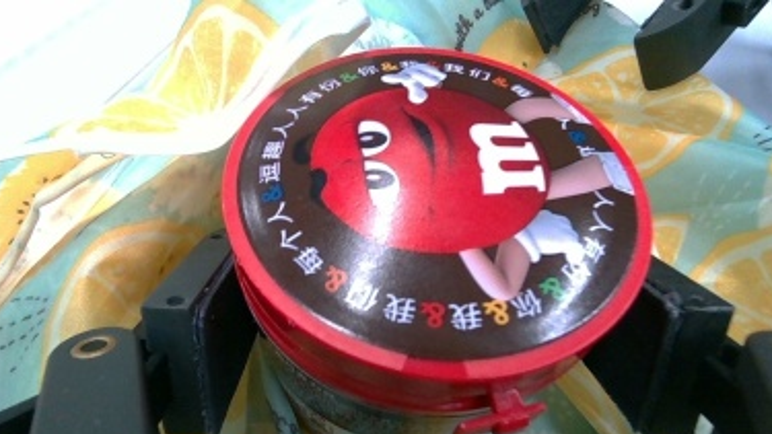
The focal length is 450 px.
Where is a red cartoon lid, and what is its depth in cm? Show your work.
Position in the image: (437, 202)
Edges: (239, 265), (638, 182)
Apparent size = √((638 - 239)² + (265 - 182)²) = 408 px
Actual size ≈ 6.3 cm
Depth = focal length × actual size / apparent size = 450 × 6.3 / 408 = 6.9 cm
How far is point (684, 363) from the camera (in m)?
0.070
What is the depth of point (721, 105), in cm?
11.9
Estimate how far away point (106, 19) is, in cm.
19.9
